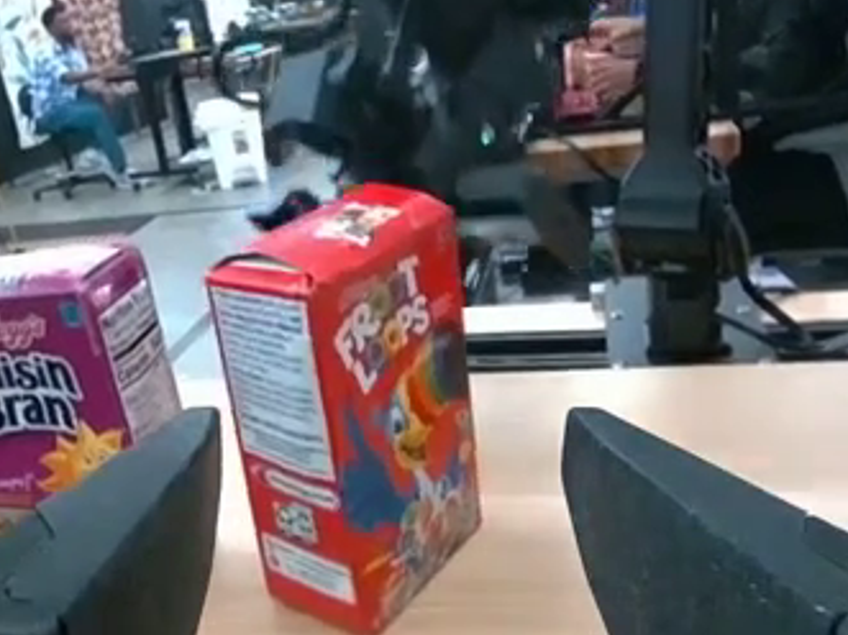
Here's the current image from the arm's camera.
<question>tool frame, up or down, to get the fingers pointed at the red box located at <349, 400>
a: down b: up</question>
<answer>a: down</answer>
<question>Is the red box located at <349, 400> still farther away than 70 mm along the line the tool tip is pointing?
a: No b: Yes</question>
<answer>b: Yes</answer>
